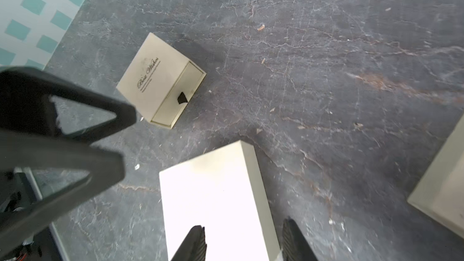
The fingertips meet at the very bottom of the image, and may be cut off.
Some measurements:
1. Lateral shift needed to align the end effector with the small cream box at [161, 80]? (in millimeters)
Left: 90 millimeters.
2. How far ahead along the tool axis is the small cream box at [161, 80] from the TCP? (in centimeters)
Around 16.4 centimeters.
